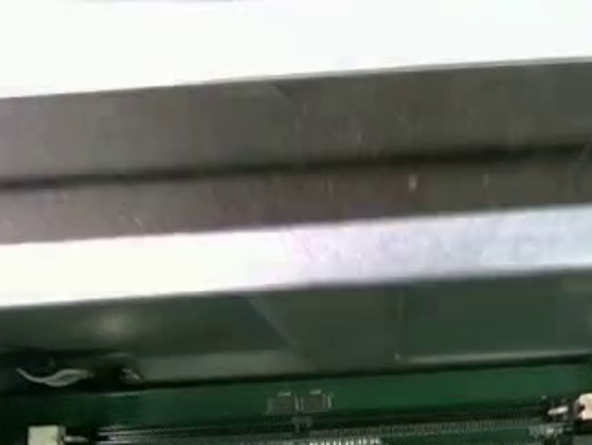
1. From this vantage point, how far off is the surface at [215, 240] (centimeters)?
The surface at [215, 240] sits about 6.2 centimeters away.
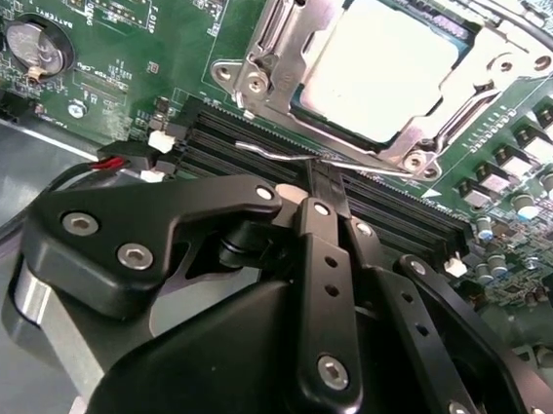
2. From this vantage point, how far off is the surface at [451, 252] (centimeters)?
The surface at [451, 252] sits about 18.0 centimeters away.
